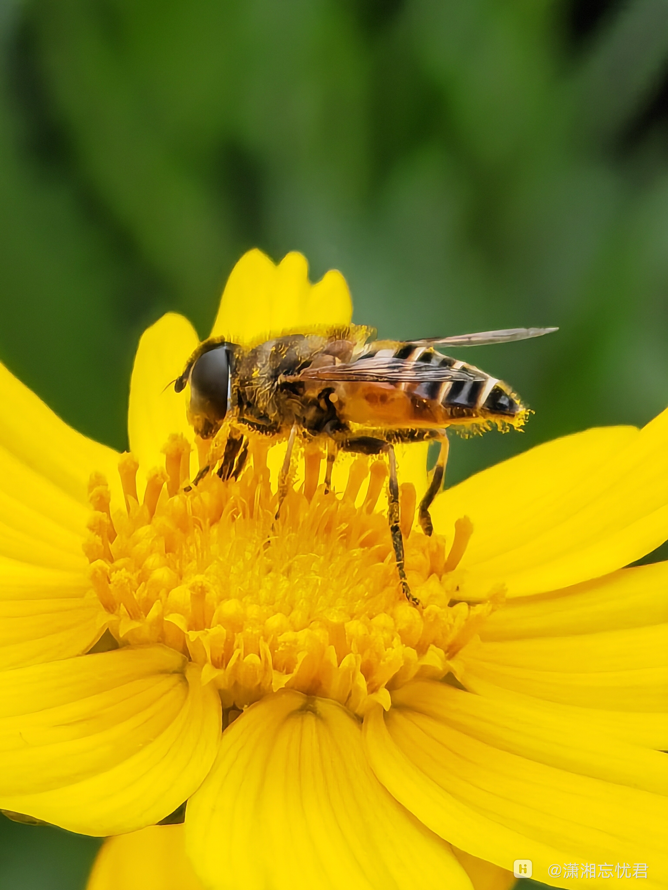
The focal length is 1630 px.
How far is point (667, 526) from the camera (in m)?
0.049
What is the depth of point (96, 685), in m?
0.044
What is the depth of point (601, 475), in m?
0.052
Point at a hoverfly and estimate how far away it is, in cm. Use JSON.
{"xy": [347, 400], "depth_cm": 5.0}
